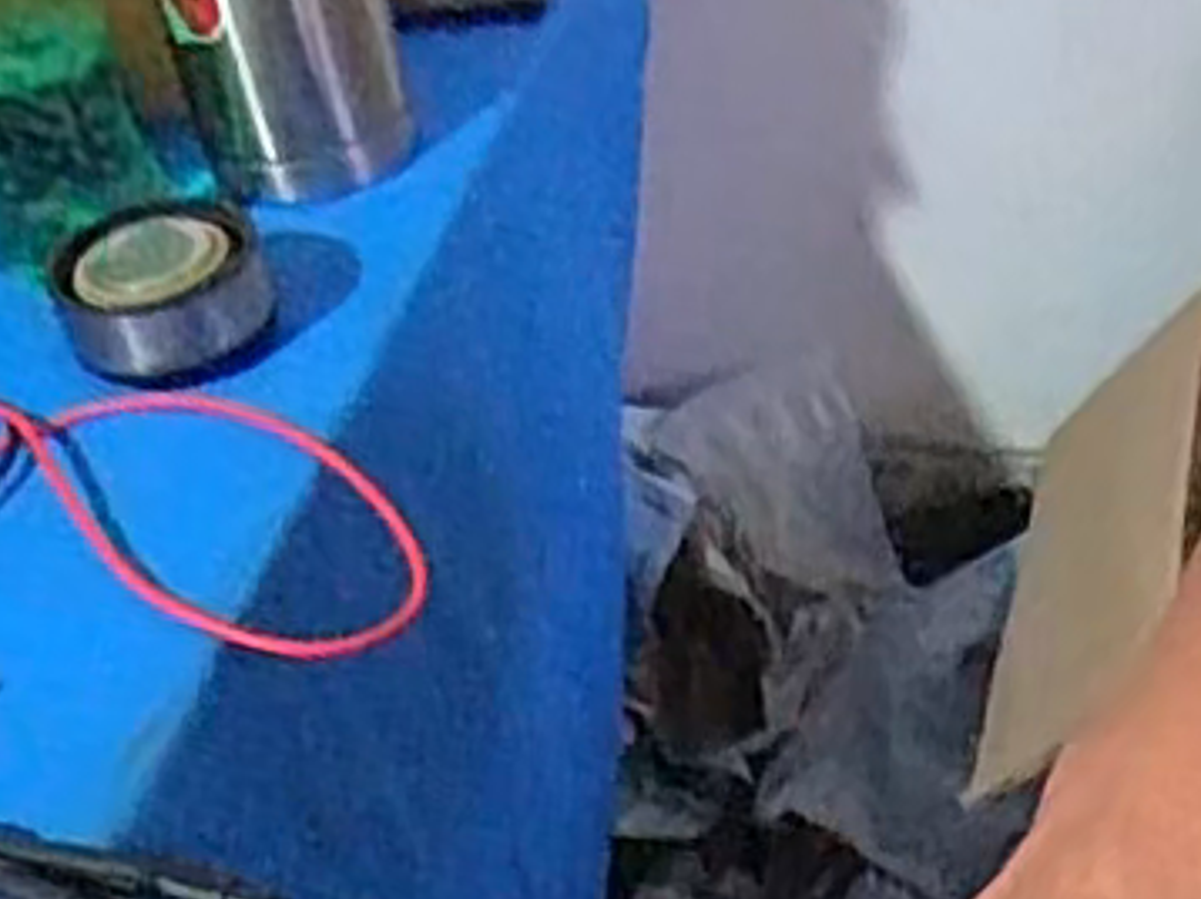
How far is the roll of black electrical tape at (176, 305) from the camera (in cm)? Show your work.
Opposite edges: (48, 290), (276, 290)
Actual size ≈ 7.5 cm
Size in pixels = 276 - 48 = 228 px
Focal length ≈ 1910 px
Depth = focal length * actual size / size in pixels = 1910 * 7.5 / 228 = 62.8 cm
